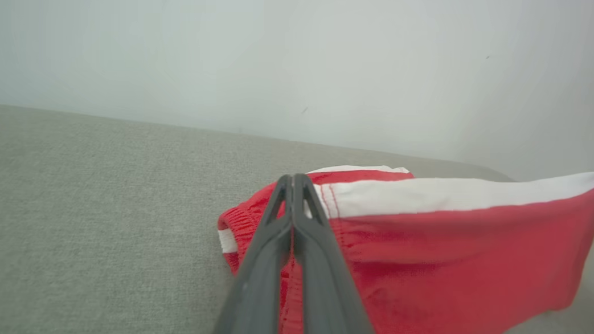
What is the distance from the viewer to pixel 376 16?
512 mm

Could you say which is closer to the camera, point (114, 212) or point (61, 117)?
point (114, 212)

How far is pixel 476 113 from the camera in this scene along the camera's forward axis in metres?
0.697

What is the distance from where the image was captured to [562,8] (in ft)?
1.986

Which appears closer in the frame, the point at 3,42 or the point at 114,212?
the point at 114,212

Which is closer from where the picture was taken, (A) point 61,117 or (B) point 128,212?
(B) point 128,212

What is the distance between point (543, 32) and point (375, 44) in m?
0.425

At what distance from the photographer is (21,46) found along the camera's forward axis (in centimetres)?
39.0

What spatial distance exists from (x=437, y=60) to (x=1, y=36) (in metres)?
0.762

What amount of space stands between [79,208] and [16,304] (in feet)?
0.255

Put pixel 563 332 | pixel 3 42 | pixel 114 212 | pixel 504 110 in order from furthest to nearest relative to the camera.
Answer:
pixel 504 110 → pixel 3 42 → pixel 563 332 → pixel 114 212

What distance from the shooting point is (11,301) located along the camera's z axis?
139mm

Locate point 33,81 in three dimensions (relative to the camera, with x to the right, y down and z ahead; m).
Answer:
(-0.418, -0.136, 0.417)

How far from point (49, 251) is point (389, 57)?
1.939 ft

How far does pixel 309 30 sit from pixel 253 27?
9.9 centimetres

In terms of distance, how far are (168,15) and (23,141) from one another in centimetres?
28.2

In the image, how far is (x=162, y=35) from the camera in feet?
1.434

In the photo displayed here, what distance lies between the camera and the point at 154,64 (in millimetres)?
454

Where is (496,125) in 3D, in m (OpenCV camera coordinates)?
(0.532, -0.111, 0.738)

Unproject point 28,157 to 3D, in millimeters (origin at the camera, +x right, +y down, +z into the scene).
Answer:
(-239, -9, 232)

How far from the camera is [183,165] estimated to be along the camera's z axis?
28.3cm

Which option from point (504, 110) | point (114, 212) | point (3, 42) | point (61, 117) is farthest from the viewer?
point (504, 110)

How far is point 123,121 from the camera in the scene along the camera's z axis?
0.351 m
